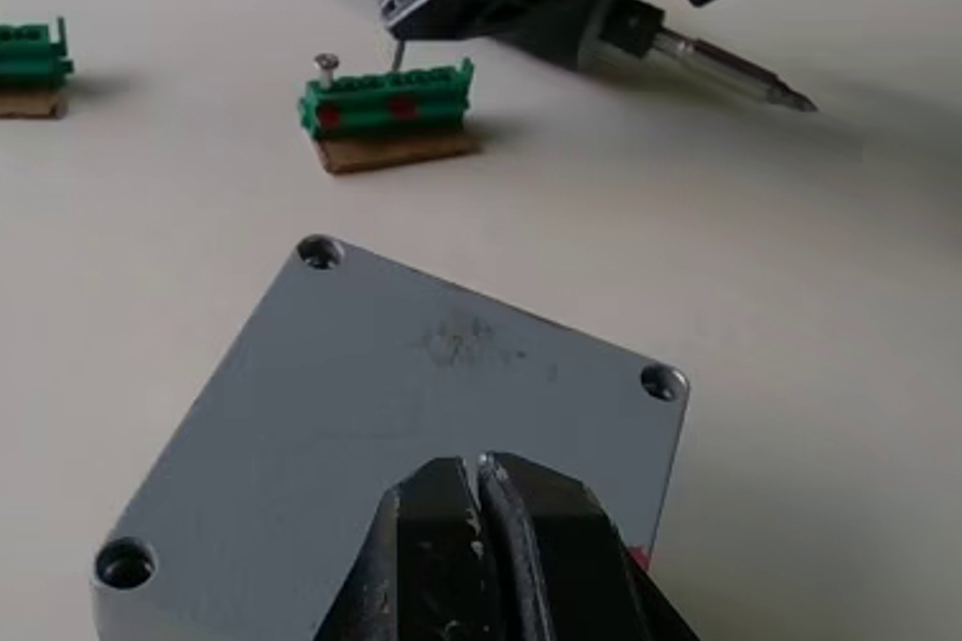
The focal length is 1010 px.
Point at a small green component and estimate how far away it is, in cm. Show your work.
Position in the image: (411, 100)
Edge pixels: (302, 115), (469, 92)
Span in pixels = √((469 − 302)² + (115 − 92)²) = 169 px
Actual span ≈ 4.6 cm
Distance from the camera = focal length × actual span ÷ span in pixels = 1010 × 4.6 ÷ 169 = 27.5 cm
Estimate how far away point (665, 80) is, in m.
0.313
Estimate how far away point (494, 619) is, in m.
0.068
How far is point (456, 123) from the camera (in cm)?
28.0
